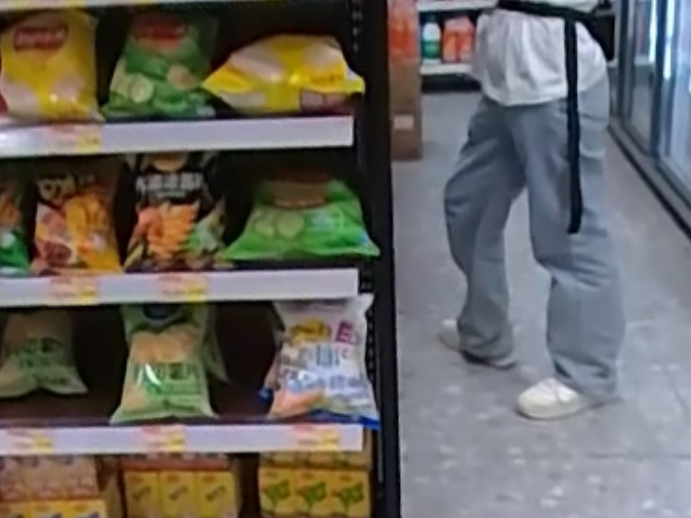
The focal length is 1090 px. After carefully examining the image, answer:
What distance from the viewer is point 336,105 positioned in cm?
152.9

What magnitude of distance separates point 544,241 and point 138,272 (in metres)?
1.132

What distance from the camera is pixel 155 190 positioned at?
1596 mm

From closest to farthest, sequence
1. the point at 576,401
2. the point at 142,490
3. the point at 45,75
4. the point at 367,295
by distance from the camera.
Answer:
the point at 45,75, the point at 367,295, the point at 142,490, the point at 576,401

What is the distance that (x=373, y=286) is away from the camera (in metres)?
1.750

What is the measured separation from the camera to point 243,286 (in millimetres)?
1575

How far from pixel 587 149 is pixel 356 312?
93.2 centimetres

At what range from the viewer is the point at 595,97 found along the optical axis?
2.352 meters

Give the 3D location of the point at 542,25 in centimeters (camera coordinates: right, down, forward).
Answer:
(44.4, -52.6, 247.1)

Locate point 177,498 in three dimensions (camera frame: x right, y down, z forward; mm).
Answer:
(-294, 419, 1902)

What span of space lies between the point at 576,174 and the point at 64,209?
46.01 inches

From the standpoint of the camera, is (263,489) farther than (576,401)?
No

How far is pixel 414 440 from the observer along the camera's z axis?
243.3 cm

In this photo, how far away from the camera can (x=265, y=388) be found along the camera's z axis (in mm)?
1730

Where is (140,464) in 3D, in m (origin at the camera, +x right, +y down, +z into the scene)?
(-0.357, 0.358, 1.886)

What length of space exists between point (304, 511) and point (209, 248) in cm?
57.2

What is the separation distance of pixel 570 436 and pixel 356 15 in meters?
1.260

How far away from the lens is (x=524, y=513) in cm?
222.4

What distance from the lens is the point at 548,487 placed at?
2274 millimetres

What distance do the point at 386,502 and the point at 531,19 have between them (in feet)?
4.124

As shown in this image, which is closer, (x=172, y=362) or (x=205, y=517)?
(x=172, y=362)

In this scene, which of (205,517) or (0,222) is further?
(205,517)

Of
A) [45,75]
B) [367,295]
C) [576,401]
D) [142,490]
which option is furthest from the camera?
[576,401]
